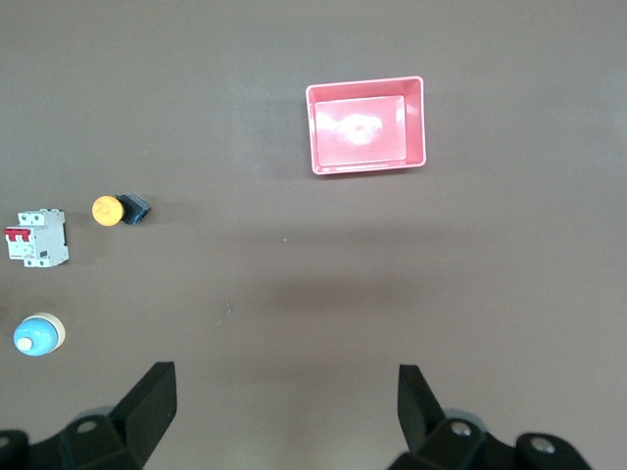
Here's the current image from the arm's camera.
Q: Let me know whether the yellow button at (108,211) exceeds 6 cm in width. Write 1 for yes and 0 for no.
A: 0
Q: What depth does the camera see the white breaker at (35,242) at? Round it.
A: 51 cm
